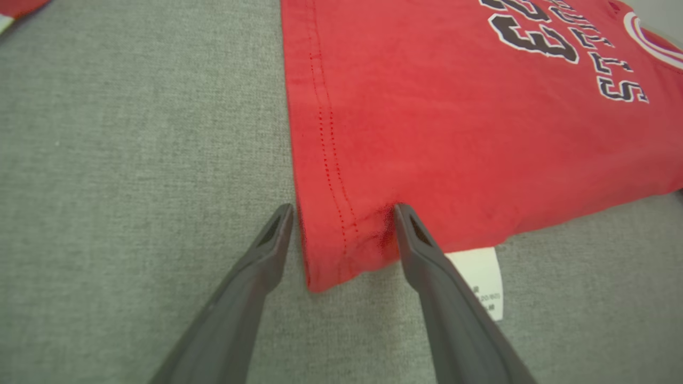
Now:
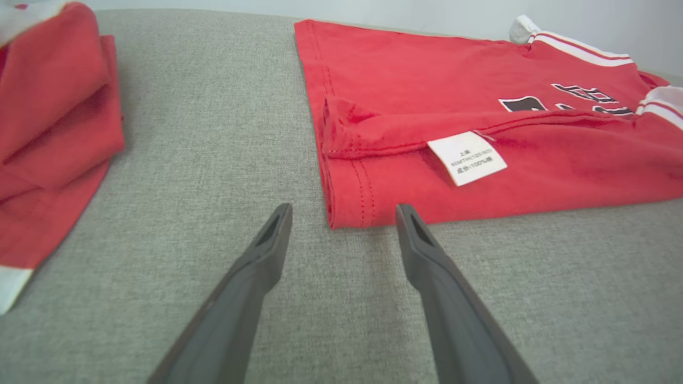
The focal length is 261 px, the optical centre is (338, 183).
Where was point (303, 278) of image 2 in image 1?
[257, 54]
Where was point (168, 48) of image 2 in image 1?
out of view
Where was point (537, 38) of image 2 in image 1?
out of view
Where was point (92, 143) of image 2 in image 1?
out of view
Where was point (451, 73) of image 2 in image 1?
out of view
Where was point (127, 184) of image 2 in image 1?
out of view
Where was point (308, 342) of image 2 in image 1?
[257, 94]
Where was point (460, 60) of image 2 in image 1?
out of view
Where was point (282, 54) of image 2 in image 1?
out of view
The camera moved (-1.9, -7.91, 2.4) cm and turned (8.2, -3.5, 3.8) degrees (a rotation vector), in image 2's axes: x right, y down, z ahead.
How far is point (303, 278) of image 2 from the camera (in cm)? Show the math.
Same point in image 1: (257, 54)
Lens distortion: small
Corrected for the turn = (257, 54) rotated by (-8.2, 3.5, -3.8) degrees = (272, 104)
Disparity in y = 104 - 278 = -174 px
Pixels from centre = 104 - 183 = -79 px
Depth = (focal length · move down - pixels from centre · move ahead) / disparity = (261 · (-7.91) - (-79) · 2.4) / (-174) = (-2064.51 - (-189.6)) / (-174) = -1874.91 / (-174) = 10.8 cm
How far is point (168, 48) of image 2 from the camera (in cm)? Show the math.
Same point in image 1: out of view, so can't triangulate
Depth by eye ≈ 19.3 cm
